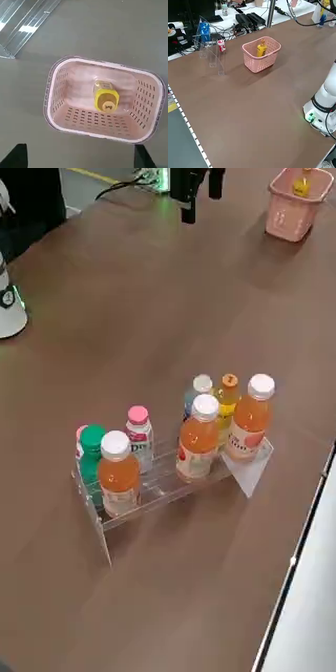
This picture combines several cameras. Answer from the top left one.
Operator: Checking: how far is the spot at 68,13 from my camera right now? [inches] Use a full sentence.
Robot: From the viewpoint of this photo, the spot at 68,13 is 23.7 in away.
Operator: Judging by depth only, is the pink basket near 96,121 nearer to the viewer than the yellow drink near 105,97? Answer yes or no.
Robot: No
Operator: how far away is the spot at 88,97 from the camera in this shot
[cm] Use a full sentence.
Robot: From the viewpoint of this photo, the spot at 88,97 is 63.8 cm away.
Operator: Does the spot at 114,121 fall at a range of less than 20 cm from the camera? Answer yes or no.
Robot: No
